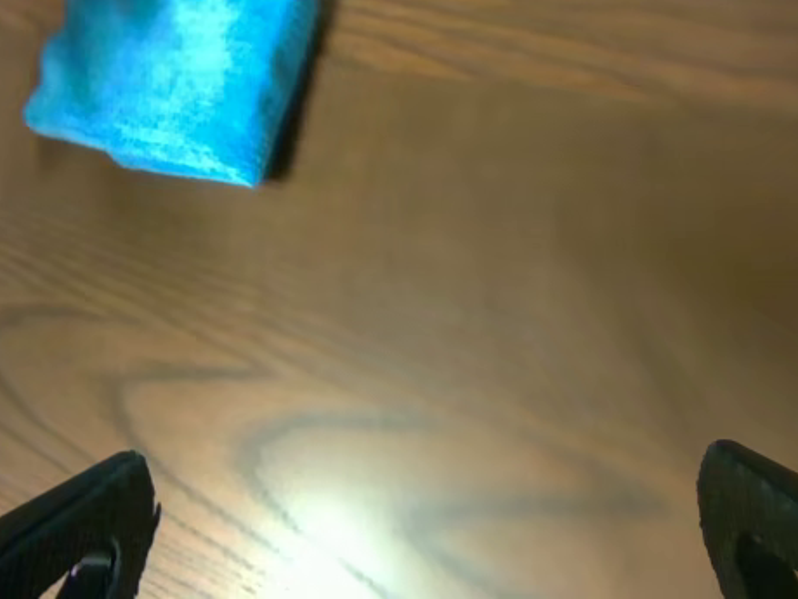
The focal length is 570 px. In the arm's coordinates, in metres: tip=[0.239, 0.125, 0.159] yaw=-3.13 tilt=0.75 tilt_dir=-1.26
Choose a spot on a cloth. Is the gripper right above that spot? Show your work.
Cloth: pixel (172, 58)
Where the gripper would land: (514, 465)
Error right in the picture: about -0.175 m
Error up in the picture: about 0.213 m
Picture right, in the arm's axes = (cos(yaw), sin(yaw)) = (cos(-3.13), sin(-3.13)) = (-1.000, -0.012)
Picture up, in the arm's axes = (-sin(yaw), cos(yaw)) = (0.012, -1.000)
Move = error right * picture right + error up * picture up = -0.175 * (-1.000, -0.012) + 0.213 * (0.012, -1.000) = (0.178, -0.211) m
New position = tip + move = (0.239, 0.125) + (0.178, -0.211) = (0.417, -0.086) m
Distance to move = sqrt(0.178^2 + (-0.211)^2) = 0.276 m
Lined up (within 0.02 m)? 0.276 >= 0.02, so no
